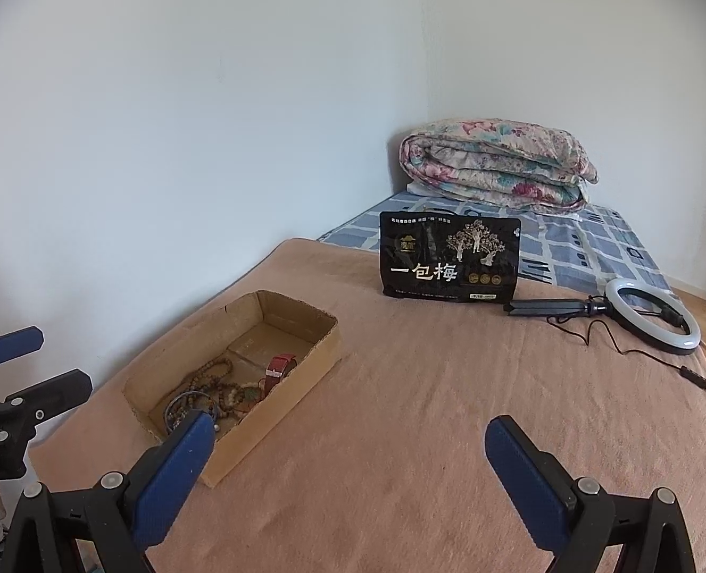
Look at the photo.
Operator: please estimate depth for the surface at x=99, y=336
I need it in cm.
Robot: 41.1
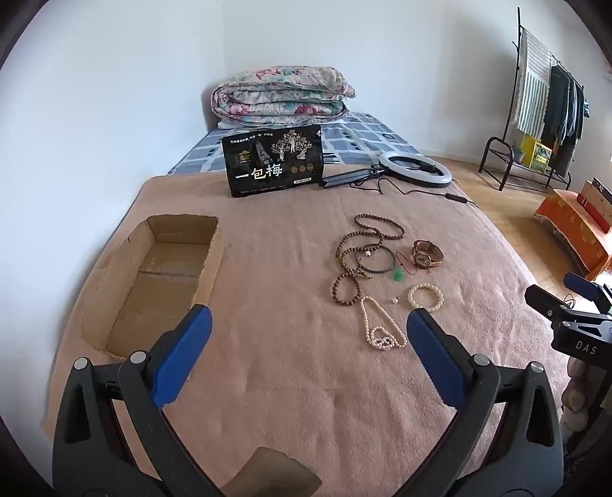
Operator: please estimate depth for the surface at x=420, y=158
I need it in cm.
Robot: 75.6
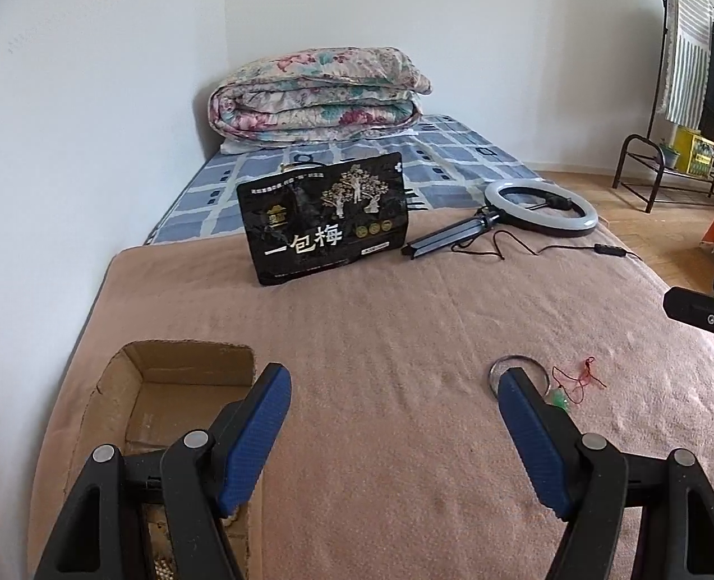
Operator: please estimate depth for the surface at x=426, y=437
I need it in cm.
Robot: 29.3
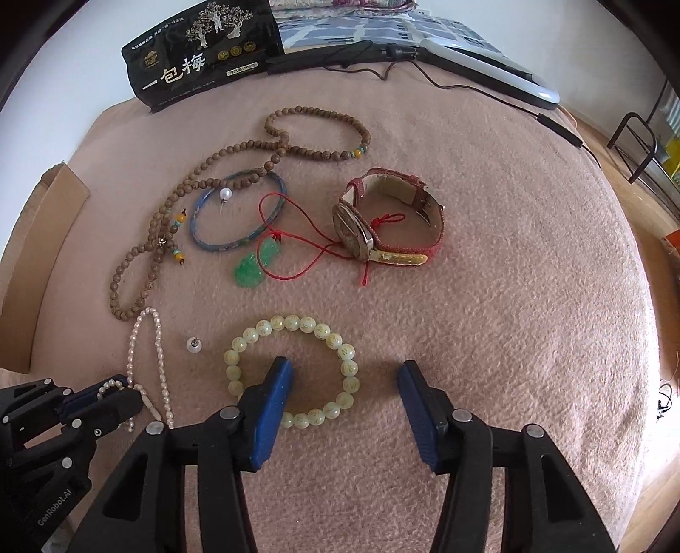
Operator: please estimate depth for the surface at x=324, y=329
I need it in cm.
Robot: 12.2
